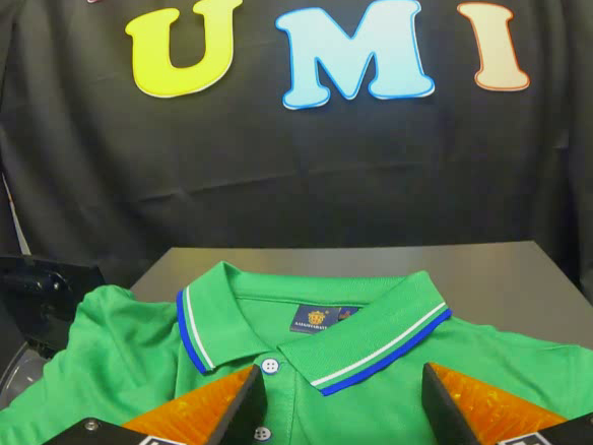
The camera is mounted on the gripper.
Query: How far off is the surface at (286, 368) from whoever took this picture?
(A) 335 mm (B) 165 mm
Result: (B) 165 mm
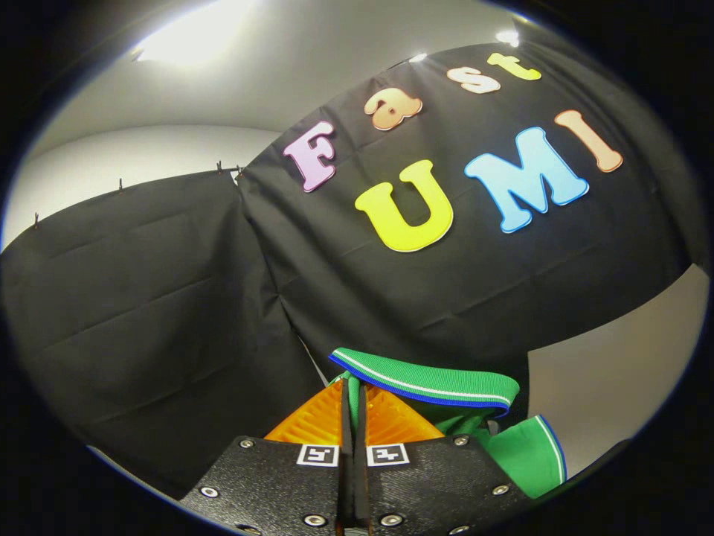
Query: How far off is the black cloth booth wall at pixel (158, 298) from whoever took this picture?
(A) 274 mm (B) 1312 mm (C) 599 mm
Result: (C) 599 mm
